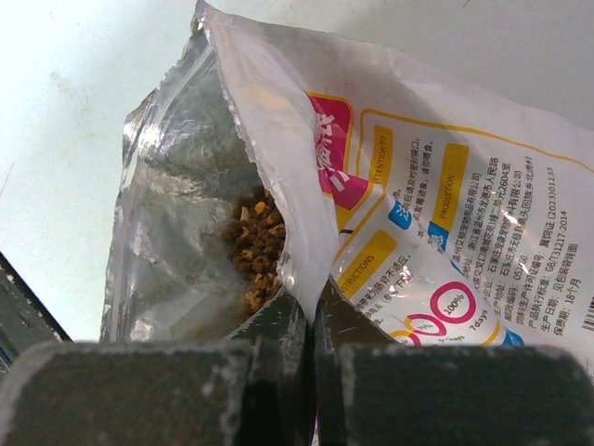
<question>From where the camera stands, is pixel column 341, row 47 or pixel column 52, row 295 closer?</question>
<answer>Pixel column 341, row 47.</answer>
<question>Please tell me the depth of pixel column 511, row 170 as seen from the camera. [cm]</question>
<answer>Roughly 15.4 cm.</answer>
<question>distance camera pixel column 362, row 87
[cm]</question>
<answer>Roughly 16.1 cm.</answer>
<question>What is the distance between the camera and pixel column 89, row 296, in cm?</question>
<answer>Roughly 38.9 cm.</answer>
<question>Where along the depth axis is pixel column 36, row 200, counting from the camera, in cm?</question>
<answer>Roughly 40.2 cm.</answer>
